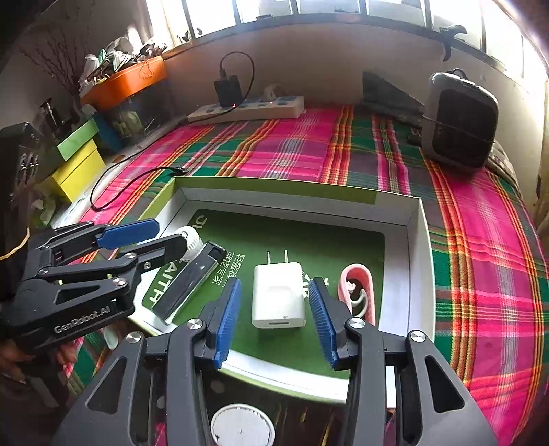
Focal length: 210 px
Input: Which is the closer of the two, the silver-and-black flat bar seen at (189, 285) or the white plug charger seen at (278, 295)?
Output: That's the white plug charger.
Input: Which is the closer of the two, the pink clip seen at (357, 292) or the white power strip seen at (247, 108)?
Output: That's the pink clip.
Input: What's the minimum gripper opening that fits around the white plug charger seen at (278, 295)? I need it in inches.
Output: Something like 1.3 in.
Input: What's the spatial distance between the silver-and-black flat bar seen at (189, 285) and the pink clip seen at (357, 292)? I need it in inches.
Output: approx 4.9 in
